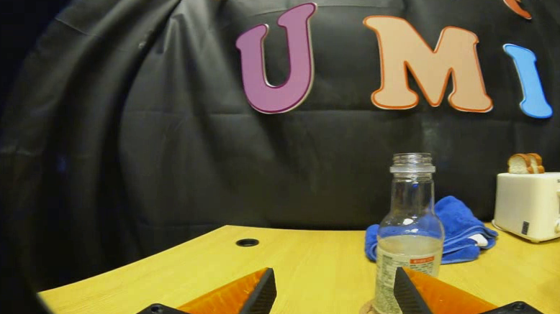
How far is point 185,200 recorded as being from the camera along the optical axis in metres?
0.69

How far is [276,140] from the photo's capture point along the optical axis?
22.81 inches

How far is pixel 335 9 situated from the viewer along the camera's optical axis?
1.755ft

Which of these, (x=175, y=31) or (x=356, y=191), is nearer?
(x=356, y=191)

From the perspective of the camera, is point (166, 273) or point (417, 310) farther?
point (166, 273)

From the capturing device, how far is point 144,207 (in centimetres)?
70.0

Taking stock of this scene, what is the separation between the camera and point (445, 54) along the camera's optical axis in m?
0.42

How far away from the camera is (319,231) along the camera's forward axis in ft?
1.80

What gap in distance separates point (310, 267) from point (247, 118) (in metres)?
0.45

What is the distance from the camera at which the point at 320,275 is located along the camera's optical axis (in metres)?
0.32

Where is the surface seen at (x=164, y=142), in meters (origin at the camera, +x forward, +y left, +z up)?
(0.694, 0.385, 0.059)

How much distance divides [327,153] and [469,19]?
2.147ft

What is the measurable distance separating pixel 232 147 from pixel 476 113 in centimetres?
65.3

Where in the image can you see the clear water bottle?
[408,246]

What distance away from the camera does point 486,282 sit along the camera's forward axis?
175 millimetres

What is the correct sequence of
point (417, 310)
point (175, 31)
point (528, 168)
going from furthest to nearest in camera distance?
1. point (175, 31)
2. point (528, 168)
3. point (417, 310)

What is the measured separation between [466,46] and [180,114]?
0.87 metres

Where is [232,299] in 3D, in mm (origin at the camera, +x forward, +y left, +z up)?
(101, 31, -85)
